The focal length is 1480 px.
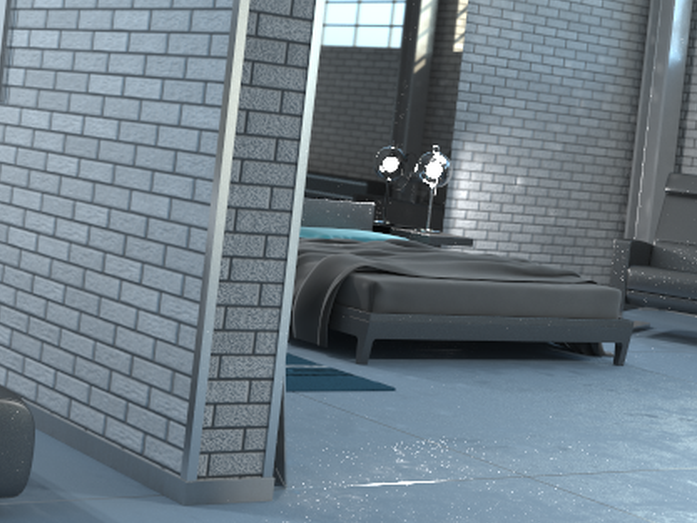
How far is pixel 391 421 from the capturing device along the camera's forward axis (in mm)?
6059

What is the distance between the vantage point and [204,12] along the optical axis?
4.37 meters

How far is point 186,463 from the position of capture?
435 centimetres

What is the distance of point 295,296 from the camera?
770 centimetres

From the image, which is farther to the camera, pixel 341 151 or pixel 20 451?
pixel 341 151

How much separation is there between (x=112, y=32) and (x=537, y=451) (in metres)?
2.33

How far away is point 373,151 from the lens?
10329 mm

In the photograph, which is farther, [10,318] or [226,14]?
[10,318]

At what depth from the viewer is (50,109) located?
5.09 meters

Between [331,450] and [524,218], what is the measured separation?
6.41 m

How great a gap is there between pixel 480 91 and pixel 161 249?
688 cm

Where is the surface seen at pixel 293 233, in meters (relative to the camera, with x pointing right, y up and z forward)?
(-0.17, 0.09, 4.47)

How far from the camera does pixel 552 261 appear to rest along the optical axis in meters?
11.8

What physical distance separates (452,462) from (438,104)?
5505 mm

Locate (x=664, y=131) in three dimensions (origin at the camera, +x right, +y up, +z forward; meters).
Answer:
(2.44, 1.03, 11.94)

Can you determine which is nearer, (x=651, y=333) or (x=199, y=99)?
(x=199, y=99)

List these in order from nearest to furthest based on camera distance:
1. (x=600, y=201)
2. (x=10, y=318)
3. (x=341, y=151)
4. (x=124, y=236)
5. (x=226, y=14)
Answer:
(x=226, y=14)
(x=124, y=236)
(x=10, y=318)
(x=341, y=151)
(x=600, y=201)

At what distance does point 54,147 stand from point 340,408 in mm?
1788

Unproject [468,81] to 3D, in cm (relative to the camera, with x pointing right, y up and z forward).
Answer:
(88, 133, 1101)

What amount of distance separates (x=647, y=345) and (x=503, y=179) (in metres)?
2.08

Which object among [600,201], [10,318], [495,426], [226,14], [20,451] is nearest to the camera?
[20,451]

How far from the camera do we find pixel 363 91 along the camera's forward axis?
1020 cm

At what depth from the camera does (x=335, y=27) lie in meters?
9.97
